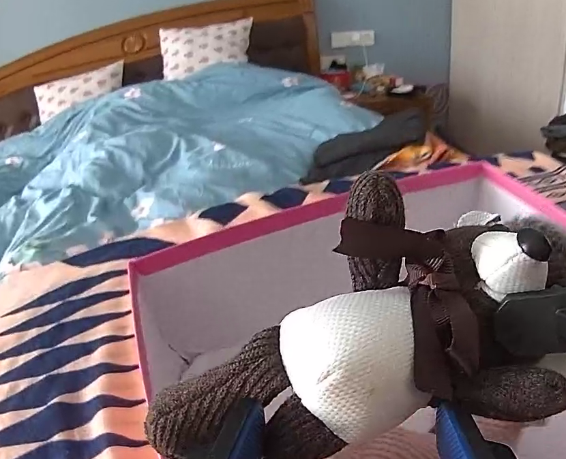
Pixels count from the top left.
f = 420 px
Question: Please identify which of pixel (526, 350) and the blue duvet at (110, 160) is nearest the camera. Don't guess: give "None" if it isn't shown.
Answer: pixel (526, 350)

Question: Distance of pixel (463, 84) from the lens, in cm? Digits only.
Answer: 221.9

